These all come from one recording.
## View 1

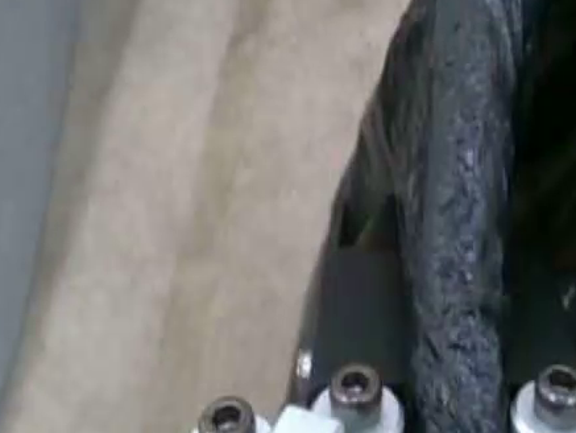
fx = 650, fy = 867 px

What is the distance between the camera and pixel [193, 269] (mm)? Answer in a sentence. Pixel [193, 269] is at a depth of 586 mm.
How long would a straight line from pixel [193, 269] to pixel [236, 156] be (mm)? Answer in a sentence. Pixel [193, 269] and pixel [236, 156] sit about 100 mm from each other.
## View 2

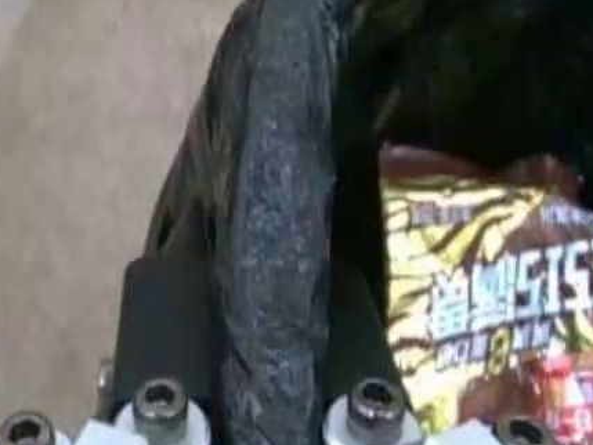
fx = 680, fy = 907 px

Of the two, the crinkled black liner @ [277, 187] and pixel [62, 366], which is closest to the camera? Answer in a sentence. In this photo, of the crinkled black liner @ [277, 187] and pixel [62, 366], the one closer to the camera is the crinkled black liner @ [277, 187].
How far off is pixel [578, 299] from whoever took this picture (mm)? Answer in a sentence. Along the camera's viewing axis, pixel [578, 299] is 221 mm out.
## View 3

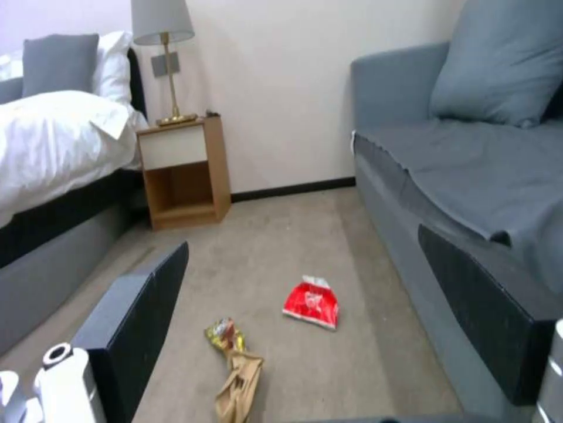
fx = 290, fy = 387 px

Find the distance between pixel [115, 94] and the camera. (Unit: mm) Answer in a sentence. The estimated depth of pixel [115, 94] from the camera is 1631 mm.
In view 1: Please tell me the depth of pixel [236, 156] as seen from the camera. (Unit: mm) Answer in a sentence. Looking through the camera, pixel [236, 156] is about 636 mm away.
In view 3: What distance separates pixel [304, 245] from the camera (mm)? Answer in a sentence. Pixel [304, 245] lies at roughly 1233 mm from the camera.
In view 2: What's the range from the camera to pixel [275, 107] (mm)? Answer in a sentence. The distance from the camera to pixel [275, 107] is 111 mm.
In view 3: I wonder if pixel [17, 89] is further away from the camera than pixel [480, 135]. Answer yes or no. Yes.
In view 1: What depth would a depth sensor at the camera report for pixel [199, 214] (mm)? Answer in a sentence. The scene depth at pixel [199, 214] is 613 mm.
